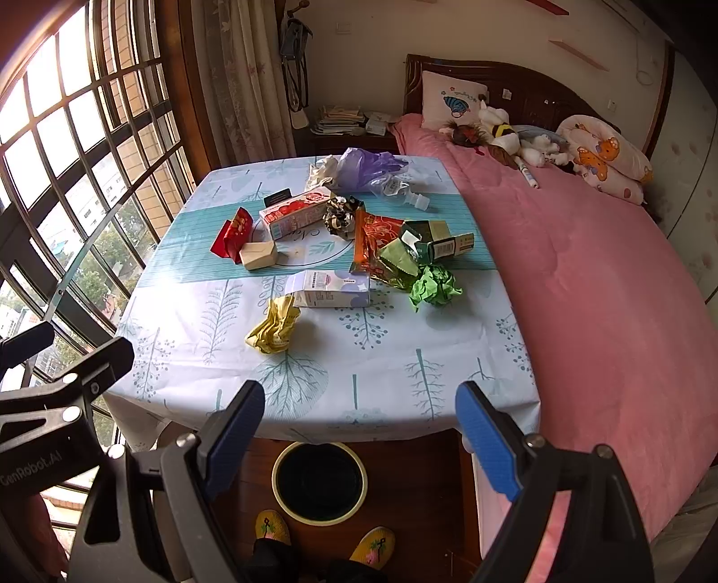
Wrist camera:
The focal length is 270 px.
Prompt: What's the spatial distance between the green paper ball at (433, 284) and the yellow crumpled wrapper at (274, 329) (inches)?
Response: 7.8 inches

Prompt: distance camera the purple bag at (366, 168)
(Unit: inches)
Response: 18.7 inches

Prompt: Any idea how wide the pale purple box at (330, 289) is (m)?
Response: 0.050 metres

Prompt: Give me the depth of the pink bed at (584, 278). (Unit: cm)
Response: 59.7 centimetres

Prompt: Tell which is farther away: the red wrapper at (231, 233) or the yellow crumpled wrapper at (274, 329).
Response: The red wrapper

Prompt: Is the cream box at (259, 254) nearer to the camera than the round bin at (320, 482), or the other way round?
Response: The cream box

